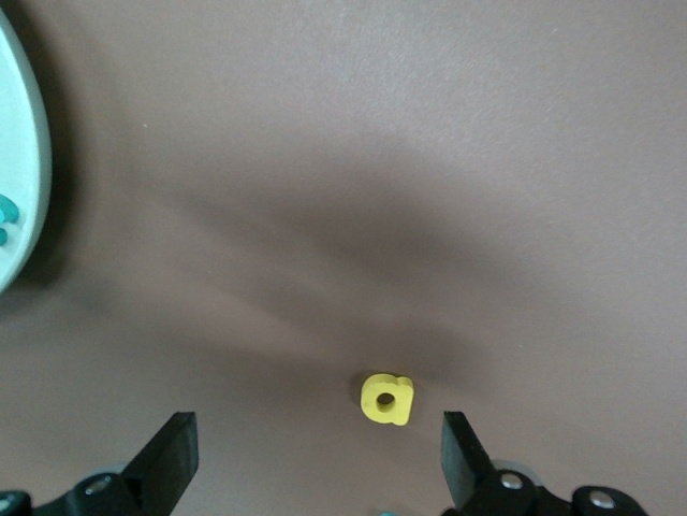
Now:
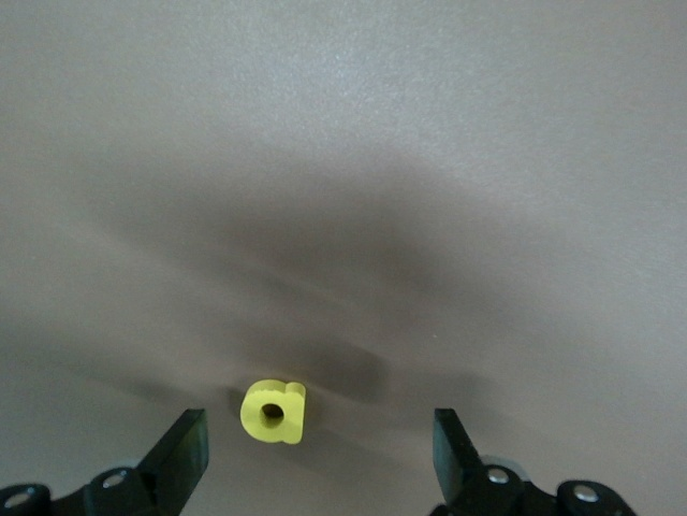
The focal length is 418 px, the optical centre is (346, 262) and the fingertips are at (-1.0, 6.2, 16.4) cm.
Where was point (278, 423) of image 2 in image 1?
[391, 407]
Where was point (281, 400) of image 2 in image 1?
[394, 390]
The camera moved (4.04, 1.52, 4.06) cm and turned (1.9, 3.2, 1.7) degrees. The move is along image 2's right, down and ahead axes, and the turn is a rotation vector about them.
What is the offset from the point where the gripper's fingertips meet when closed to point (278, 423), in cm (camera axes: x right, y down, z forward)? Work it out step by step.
Match in image 1: (391, 407)
Lens distortion: small
Corrected for the turn = (391, 407) rotated by (-1.9, -3.2, -1.7) degrees = (372, 421)
Shift in x = 372 - 278 = 94 px
Pixels from centre = 372 - 346 = 26 px
Depth = (focal length · move right - pixels from centre · move ahead) / shift = (418 · 4.04 - 26 · 4.06) / 94 = (1688.72 - 105.56) / 94 = 1583.16 / 94 = 16.8 cm
Right of the camera = (x - centre x) · depth / focal length = (278 - 346) · 16.8 / 418 = -2.7 cm
Down from the camera = (y - centre y) · depth / focal length = (423 - 262) · 16.8 / 418 = 6.5 cm
From the fingertips = (right, down, depth) - fingertips = (-2.7, 6.5, 16.8) - (-1.0, 6.2, 16.4) = (-1.7, 0.3, 0.4) cm
Would the fingertips close on that exact spot? yes
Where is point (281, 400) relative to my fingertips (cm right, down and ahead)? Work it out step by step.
Match in image 1: (394, 390)
Lens distortion: small
Corrected for the turn = (394, 390) rotated by (-1.9, -3.2, -1.7) degrees = (375, 403)
Shift in x = 375 - 281 = 94 px
Pixels from centre = 375 - 346 = 29 px
Depth = (focal length · move right - pixels from centre · move ahead) / shift = (418 · 4.04 - 29 · 4.06) / 94 = (1688.72 - 117.74) / 94 = 1570.98 / 94 = 16.7 cm
Right of the camera = (x - centre x) · depth / focal length = (281 - 346) · 16.7 / 418 = -2.6 cm
Down from the camera = (y - centre y) · depth / focal length = (400 - 262) · 16.7 / 418 = 5.5 cm
From the fingertips = (right, down, depth) - fingertips = (-2.6, 5.5, 16.7) - (-1.0, 6.2, 16.4) = (-1.6, -0.7, 0.3) cm
Would the fingertips close on that exact spot? yes
